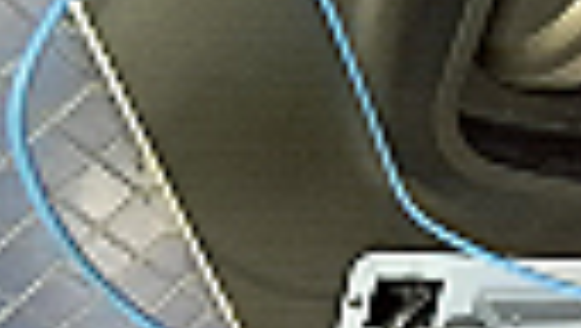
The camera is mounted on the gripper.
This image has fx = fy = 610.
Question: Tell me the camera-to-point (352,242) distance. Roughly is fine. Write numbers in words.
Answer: twenty-nine centimetres

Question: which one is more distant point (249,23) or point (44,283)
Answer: point (44,283)

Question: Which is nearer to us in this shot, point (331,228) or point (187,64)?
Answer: point (187,64)

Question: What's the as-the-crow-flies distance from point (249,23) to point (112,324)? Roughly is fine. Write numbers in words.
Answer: fifty-two centimetres

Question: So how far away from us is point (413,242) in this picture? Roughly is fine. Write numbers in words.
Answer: thirty centimetres

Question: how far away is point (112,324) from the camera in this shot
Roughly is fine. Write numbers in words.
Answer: sixty-eight centimetres

